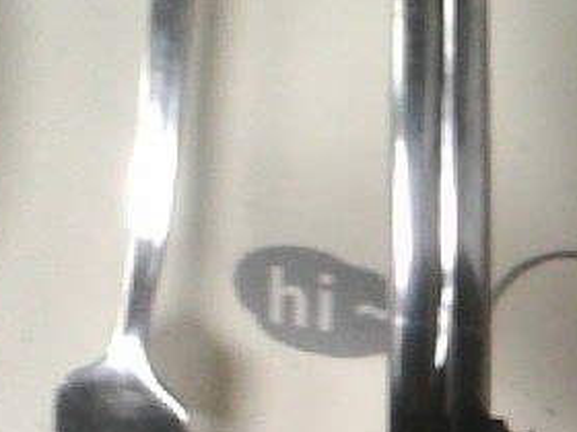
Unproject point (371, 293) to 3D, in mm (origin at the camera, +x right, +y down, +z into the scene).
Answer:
(14, 13, 165)

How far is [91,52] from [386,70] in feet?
0.160

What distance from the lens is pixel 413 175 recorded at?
0.114 metres

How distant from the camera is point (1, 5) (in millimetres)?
174

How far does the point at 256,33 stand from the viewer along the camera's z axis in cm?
16.2

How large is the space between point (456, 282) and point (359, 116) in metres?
0.053

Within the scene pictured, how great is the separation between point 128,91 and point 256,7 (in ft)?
0.086

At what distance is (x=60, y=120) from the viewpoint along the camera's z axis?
0.577 ft

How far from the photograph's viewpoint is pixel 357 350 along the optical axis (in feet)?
0.553

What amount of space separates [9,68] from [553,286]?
0.096 metres

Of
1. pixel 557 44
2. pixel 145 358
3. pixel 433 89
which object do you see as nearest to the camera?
pixel 433 89

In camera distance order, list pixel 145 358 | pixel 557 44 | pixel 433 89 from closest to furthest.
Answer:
pixel 433 89, pixel 557 44, pixel 145 358

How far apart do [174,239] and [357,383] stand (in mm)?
39

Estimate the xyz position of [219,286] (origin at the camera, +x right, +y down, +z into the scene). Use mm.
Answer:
(-12, 12, 174)

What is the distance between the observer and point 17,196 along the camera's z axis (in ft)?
0.598

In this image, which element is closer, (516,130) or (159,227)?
(516,130)

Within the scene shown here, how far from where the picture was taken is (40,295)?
18.6 centimetres

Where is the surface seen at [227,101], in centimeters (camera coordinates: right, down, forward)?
(-1.0, -1.8, 16.6)

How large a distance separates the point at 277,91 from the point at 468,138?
5.4 centimetres

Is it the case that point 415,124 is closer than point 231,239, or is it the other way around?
point 415,124

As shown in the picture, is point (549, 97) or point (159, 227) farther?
point (159, 227)

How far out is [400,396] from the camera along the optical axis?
11.2 cm

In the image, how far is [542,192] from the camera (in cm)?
15.2
